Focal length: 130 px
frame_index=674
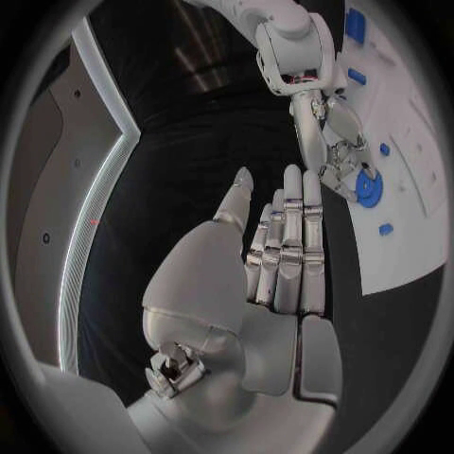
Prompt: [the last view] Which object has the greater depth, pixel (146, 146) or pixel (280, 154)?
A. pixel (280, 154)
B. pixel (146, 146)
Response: B.

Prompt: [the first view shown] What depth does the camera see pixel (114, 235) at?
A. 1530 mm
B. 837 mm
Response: B.

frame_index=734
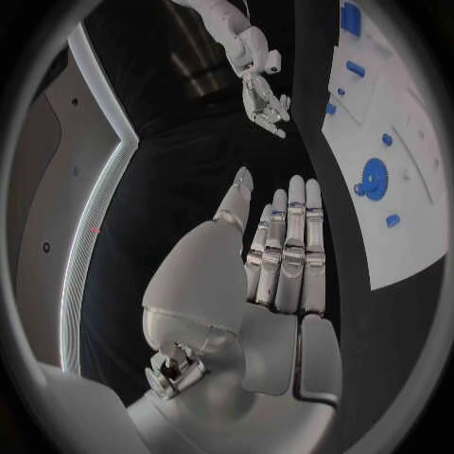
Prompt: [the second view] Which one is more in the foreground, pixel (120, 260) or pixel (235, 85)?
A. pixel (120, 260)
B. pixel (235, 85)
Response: A.

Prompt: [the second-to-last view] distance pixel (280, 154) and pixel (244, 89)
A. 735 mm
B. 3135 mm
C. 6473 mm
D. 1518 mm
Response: A.

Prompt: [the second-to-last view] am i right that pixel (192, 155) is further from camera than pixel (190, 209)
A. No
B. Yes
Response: B.

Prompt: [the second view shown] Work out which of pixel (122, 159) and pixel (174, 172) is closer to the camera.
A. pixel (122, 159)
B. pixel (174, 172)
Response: B.

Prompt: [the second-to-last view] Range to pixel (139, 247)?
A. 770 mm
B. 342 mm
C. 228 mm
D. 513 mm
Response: A.

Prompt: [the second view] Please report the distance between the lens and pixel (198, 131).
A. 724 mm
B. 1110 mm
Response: B.

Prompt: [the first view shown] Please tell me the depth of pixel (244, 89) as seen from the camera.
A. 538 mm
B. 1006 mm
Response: B.

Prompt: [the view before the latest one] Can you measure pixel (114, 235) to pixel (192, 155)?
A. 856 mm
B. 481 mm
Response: A.

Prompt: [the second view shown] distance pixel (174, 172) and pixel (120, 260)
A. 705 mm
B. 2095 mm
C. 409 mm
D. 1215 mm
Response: A.

